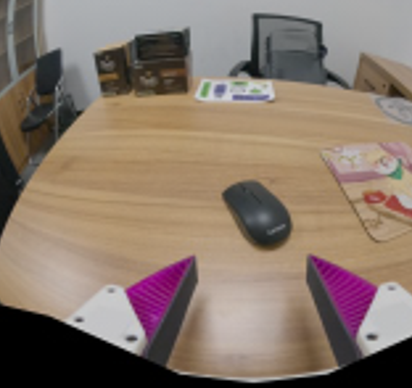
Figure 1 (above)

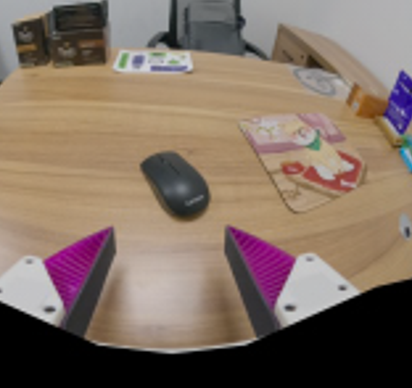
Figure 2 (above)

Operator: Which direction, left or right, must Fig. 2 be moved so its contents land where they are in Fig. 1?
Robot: Right.
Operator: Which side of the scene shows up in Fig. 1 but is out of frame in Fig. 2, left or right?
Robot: Left.
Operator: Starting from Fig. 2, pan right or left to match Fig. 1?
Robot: Left.
